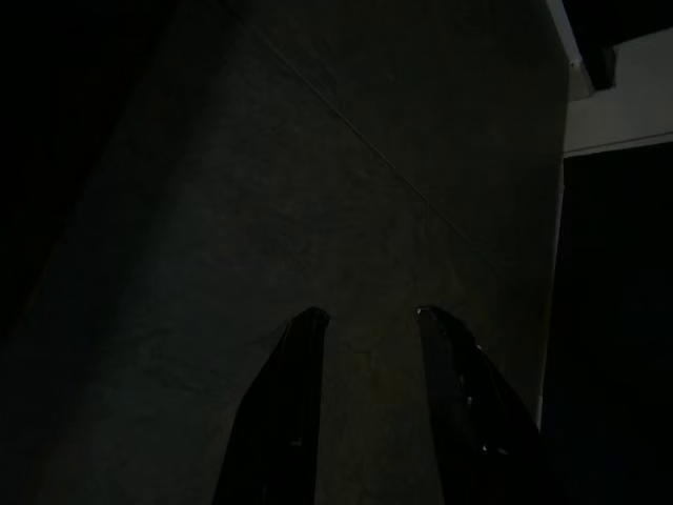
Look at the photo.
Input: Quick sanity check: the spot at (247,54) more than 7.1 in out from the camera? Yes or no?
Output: yes
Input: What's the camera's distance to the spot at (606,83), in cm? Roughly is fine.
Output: 91
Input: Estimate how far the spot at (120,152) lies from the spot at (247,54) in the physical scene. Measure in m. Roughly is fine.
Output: 0.11
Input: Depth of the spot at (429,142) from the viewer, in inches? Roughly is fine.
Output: 18
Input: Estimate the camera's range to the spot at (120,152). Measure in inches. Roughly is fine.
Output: 9
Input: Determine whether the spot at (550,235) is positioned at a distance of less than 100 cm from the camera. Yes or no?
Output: yes
